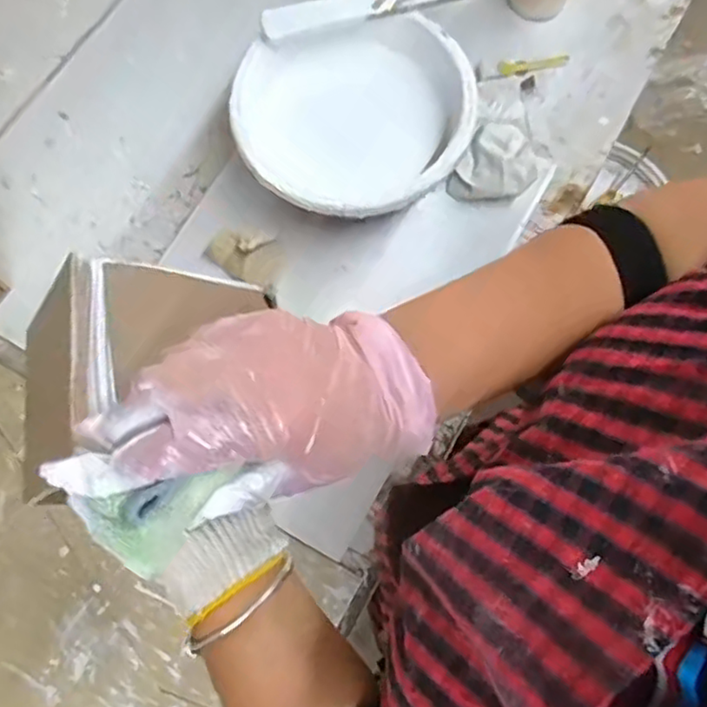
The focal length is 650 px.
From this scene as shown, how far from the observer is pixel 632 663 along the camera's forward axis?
164 millimetres

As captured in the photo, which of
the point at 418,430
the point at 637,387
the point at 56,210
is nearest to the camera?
the point at 637,387

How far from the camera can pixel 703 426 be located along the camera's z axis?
206 millimetres

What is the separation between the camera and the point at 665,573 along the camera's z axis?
17.7cm

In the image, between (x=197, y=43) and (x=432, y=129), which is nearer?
(x=432, y=129)

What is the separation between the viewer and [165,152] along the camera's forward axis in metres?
0.700

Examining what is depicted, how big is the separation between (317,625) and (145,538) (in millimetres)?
116

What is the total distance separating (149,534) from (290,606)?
0.102 m

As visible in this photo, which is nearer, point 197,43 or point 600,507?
point 600,507

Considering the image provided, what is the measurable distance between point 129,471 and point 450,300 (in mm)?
162

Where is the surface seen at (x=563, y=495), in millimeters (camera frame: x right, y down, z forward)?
(69, 47, 211)

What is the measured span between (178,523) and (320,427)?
6.7cm

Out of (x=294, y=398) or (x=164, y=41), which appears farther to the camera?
(x=164, y=41)

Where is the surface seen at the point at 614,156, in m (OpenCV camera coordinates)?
(0.446, -0.333, 1.127)

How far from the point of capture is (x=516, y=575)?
0.692 ft

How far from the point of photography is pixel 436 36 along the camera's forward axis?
626 millimetres

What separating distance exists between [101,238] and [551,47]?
52.7 centimetres

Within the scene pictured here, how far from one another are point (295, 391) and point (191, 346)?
4.9 cm

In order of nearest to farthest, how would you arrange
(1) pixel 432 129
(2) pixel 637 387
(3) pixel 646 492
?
(3) pixel 646 492
(2) pixel 637 387
(1) pixel 432 129

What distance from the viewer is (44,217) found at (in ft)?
2.221

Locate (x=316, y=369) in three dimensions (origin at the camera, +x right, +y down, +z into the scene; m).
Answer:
(-0.016, 0.007, 0.269)

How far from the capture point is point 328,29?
623 mm

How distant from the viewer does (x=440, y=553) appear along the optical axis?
0.244 metres
